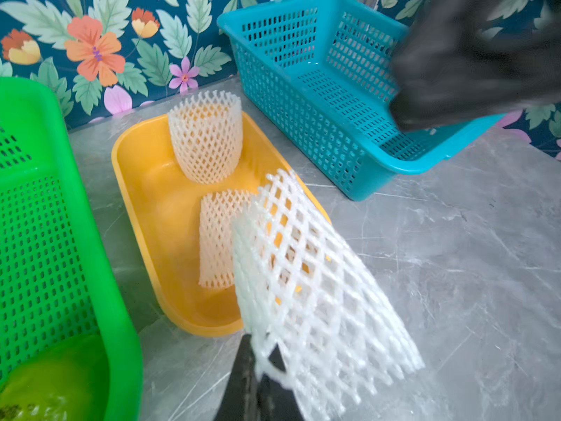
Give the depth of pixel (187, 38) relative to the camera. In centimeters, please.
~38.3 centimeters
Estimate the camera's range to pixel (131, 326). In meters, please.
~0.134 meters
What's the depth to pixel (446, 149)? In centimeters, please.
~24.4 centimeters
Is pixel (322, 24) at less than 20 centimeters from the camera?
No
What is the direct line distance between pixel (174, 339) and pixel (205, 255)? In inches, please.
~3.0 inches
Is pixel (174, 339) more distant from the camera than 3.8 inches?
Yes
